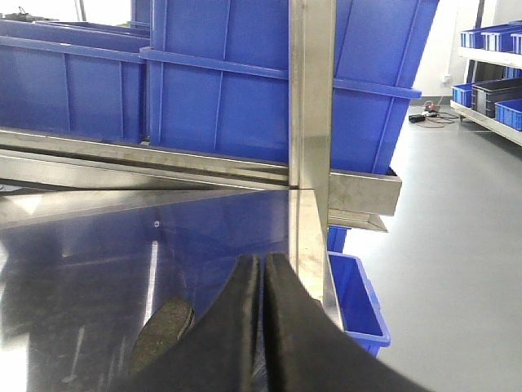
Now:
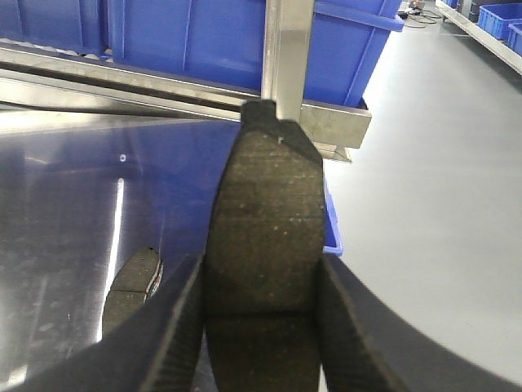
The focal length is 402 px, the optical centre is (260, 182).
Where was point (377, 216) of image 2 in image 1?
[423, 310]
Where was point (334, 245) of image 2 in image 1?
[379, 333]
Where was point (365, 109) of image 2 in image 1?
[394, 175]
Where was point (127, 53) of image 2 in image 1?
[163, 138]
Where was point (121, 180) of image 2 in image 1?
[154, 243]
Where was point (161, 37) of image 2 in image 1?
[194, 121]
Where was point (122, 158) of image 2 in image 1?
[156, 224]
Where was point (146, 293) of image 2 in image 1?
[176, 341]
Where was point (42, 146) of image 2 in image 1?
[79, 218]
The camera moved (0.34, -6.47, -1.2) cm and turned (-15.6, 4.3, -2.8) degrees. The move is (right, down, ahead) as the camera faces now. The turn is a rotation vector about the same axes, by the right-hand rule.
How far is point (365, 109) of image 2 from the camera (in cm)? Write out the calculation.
Same point in image 1: (394, 175)
Lens distortion: small
Corrected for the turn = (394, 175) rotated by (15.6, -4.3, 2.8) degrees = (369, 70)
Parallax in y = 70 - 109 = -39 px
Pixels from centre = 70 - 182 = -112 px
Depth = (focal length × move down - pixels from centre × move ahead) / parallax = (402 × (-6.47) - (-112) × (-1.2)) / (-39) = (-2600.94 - 134.4) / (-39) = -2735.34 / (-39) = 70.1 cm
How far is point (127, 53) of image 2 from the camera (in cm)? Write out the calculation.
Same point in image 1: (163, 138)
Lens distortion: small
Corrected for the turn = (163, 138) rotated by (15.6, -4.3, 2.8) degrees = (127, 12)
Parallax in y = 12 - 53 = -41 px
Pixels from centre = 12 - 182 = -170 px
Depth = (focal length × move down - pixels from centre × move ahead) / parallax = (402 × (-6.47) - (-170) × (-1.2)) / (-41) = (-2600.94 - 204) / (-41) = -2804.94 / (-41) = 68.4 cm
